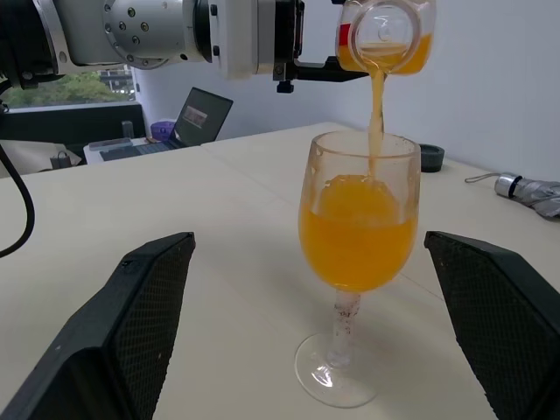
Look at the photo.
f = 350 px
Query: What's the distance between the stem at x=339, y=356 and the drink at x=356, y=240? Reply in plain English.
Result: Around 4.8 inches.
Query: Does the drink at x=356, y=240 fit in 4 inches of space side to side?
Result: Yes.
